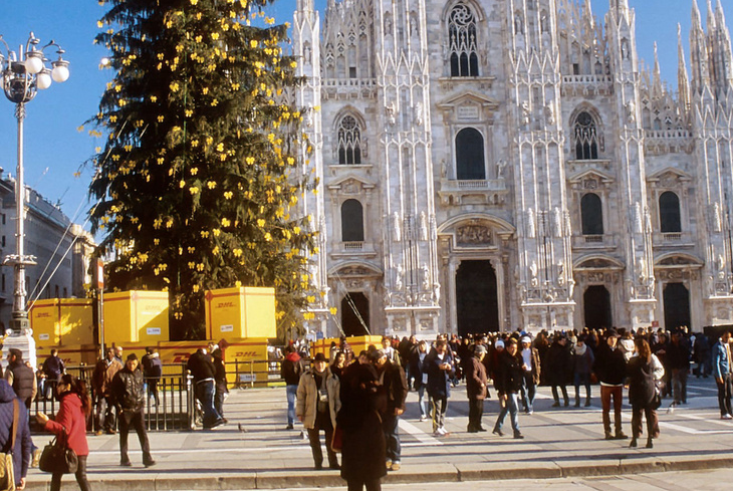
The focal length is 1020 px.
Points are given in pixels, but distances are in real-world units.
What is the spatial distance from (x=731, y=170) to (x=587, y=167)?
6205 millimetres

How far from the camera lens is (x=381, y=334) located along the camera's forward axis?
43344mm

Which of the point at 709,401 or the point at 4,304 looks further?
the point at 4,304

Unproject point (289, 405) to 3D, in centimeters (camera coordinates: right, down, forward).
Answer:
(-125, 257, 1670)

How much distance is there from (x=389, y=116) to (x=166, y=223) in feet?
71.0

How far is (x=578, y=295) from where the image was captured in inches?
1809

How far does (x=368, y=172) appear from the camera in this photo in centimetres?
4460

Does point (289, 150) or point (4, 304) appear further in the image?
point (4, 304)

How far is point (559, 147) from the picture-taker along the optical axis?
147 feet

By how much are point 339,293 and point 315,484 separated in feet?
109

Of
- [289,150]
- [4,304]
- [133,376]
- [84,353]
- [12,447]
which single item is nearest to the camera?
[12,447]

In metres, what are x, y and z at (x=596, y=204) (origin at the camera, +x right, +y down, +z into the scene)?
(10.39, -1.90, 46.87)

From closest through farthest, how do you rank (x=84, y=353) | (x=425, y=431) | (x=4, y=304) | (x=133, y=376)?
(x=133, y=376) < (x=425, y=431) < (x=84, y=353) < (x=4, y=304)

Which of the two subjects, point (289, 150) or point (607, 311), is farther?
point (607, 311)

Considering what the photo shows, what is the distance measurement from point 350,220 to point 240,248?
21.4 metres

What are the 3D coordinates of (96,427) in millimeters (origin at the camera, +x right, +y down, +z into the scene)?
(-4394, 2947, 16656)

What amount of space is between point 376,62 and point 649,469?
34.9m

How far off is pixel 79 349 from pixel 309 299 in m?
6.49

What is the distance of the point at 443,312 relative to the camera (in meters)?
44.7

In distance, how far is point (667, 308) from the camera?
153ft

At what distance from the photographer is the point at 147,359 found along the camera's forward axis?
1659 cm

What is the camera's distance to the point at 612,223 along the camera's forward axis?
46277mm

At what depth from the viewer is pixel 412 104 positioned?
4392 cm
